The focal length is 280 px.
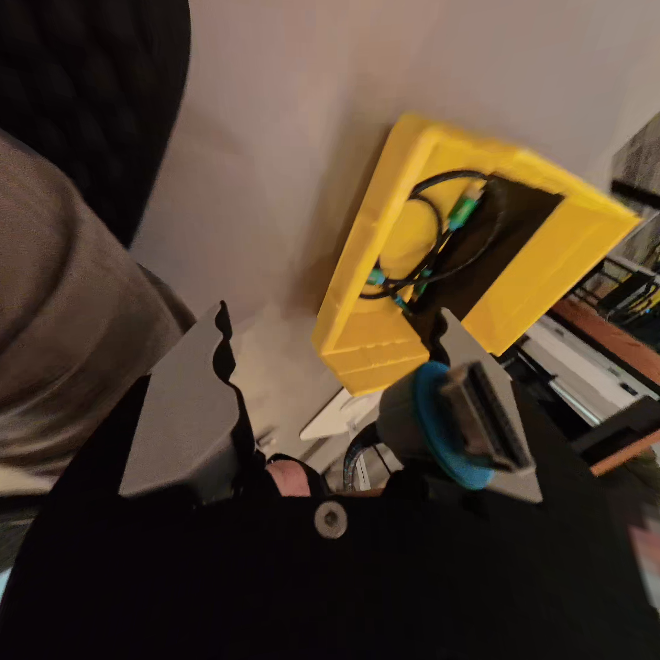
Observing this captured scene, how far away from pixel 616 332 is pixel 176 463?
282.7cm

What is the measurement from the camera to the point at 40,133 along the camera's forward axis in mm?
118

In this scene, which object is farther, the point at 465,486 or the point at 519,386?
the point at 519,386

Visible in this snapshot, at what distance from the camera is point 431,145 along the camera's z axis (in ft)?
0.544

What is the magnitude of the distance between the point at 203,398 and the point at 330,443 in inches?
25.37

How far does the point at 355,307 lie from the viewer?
33.4cm

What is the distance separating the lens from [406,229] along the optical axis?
282mm

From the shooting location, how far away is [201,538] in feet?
0.155

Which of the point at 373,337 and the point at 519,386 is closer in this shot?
the point at 519,386

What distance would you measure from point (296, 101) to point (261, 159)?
0.126 ft

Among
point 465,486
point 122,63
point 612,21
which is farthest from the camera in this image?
point 612,21

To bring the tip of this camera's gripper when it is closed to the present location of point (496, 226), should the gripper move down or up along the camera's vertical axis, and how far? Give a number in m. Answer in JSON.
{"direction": "up", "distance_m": 0.080}

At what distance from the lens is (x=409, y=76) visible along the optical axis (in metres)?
0.187

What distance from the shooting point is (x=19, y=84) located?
10.7cm

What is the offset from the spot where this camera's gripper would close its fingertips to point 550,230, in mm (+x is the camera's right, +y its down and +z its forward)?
(273, -108, 191)

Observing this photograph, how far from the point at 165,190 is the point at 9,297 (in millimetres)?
120

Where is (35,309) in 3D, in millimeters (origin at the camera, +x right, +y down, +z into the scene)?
(-85, -6, 80)

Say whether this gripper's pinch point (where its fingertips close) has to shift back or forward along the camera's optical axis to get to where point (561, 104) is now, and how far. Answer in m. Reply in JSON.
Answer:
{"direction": "forward", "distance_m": 0.118}

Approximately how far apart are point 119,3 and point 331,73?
105 mm

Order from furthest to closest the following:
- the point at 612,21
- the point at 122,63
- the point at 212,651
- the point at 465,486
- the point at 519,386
the point at 612,21 → the point at 122,63 → the point at 519,386 → the point at 465,486 → the point at 212,651

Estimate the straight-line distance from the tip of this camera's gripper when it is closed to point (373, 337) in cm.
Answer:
18.6

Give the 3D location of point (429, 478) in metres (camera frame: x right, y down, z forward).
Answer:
(0.023, 0.035, 0.065)

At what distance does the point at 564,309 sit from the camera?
2.181 metres

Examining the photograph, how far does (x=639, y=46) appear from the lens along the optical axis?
271 mm

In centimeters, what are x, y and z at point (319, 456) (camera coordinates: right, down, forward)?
(-2.7, 31.9, 69.7)

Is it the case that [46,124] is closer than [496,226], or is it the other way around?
[46,124]

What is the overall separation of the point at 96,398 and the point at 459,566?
0.402ft
